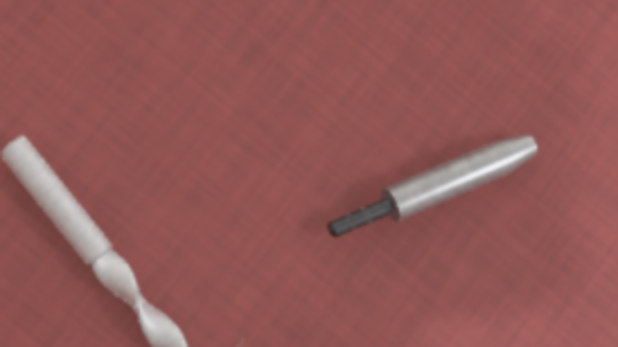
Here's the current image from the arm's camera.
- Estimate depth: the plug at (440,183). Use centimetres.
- It's 21.2 cm away.
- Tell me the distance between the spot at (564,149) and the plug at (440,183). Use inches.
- The distance is about 1.3 in.
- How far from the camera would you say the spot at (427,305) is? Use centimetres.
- Depth: 21.5 cm.
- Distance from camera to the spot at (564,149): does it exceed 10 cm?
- yes
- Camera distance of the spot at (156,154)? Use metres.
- It's roughly 0.204 m from the lens.
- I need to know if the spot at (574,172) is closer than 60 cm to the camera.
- yes
